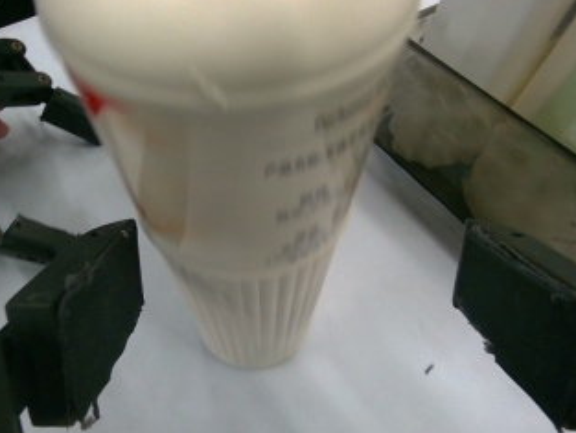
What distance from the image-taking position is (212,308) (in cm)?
13.7

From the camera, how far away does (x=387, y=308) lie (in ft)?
0.674

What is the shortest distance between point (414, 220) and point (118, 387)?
17.7 centimetres

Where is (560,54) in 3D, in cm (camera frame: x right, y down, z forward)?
(10.4, -6.2, 15.9)

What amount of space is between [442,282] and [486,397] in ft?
0.182

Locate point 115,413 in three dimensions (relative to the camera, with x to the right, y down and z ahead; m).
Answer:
(-0.078, 0.089, 0.174)

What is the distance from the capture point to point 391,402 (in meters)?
0.183

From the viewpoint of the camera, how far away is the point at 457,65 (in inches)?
7.57

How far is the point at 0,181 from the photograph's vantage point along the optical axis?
23.5 cm

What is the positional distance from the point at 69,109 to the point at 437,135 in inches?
8.21

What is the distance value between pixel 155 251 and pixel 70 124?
0.098m

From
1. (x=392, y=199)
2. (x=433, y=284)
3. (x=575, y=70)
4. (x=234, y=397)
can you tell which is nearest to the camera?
(x=575, y=70)

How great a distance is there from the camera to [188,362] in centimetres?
18.7

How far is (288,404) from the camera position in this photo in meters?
0.180

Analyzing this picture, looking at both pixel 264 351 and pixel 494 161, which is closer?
pixel 264 351

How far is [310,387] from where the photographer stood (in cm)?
18.4

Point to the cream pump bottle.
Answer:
(241, 181)

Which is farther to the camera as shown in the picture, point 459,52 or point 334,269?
point 334,269
